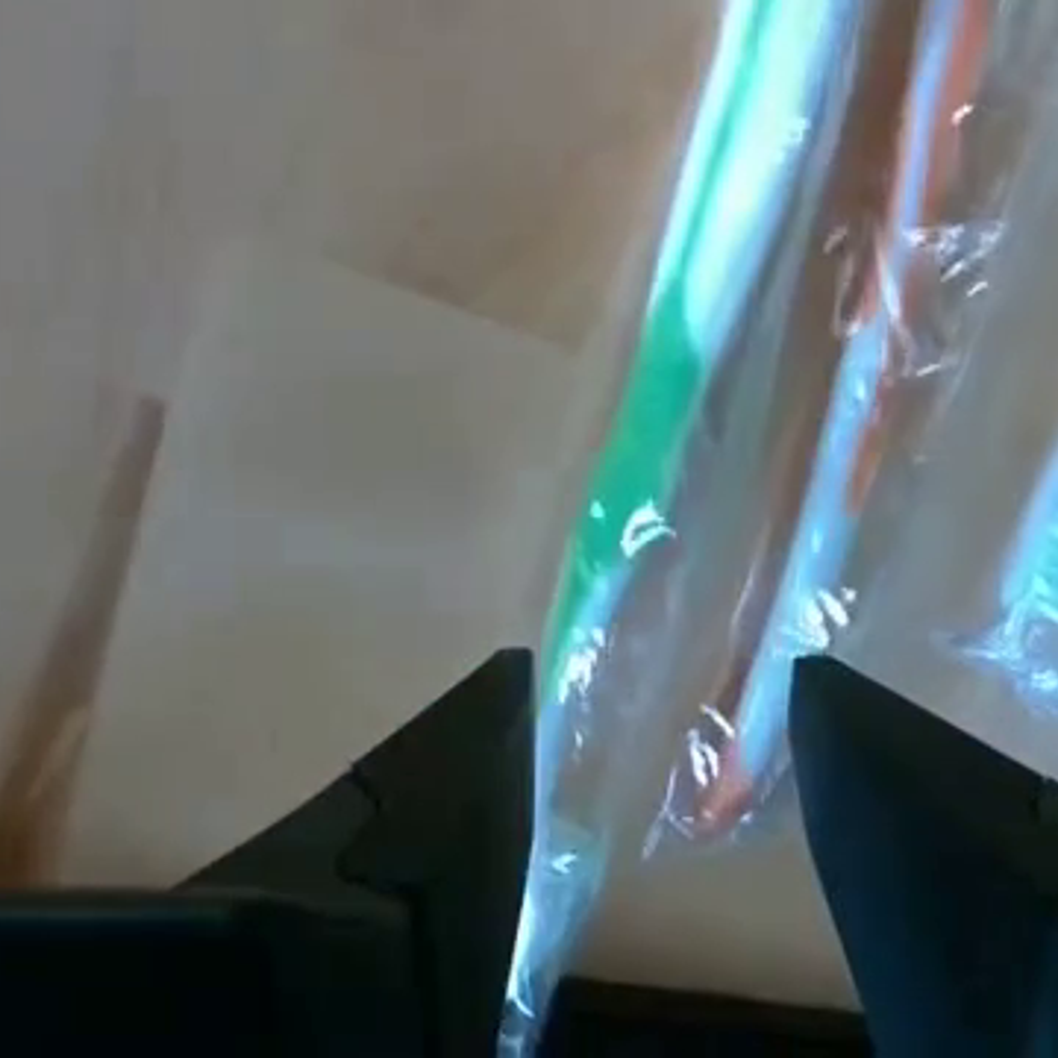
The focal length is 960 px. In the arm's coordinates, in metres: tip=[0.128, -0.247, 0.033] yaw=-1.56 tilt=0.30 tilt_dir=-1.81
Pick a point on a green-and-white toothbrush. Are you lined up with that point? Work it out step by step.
Green-and-white toothbrush: pixel (580, 692)
Where the gripper would land: (598, 613)
Offset right in the image ~ -0.003 m
Offset up in the image ~ -0.013 m
Image right, in the arm's axes = (cos(yaw), sin(yaw)) = (cos(-1.56), sin(-1.56)) = (0.011, -1.000)
Image up, in the arm's axes = (-sin(yaw), cos(yaw)) = (1.000, 0.011)
Move = offset right * image right + offset up * image up = -0.003 * (0.011, -1.000) + (-0.013) * (1.000, 0.011) = (-0.013, 0.003) m
Goal = tip + move = (0.128, -0.247) + (-0.013, 0.003) = (0.115, -0.244) m
Length of the move = sqrt((-0.013)**2 + 0.003**2) = 0.013 m
Lined up (within 0.02 m)? 0.013 < 0.02, so yes
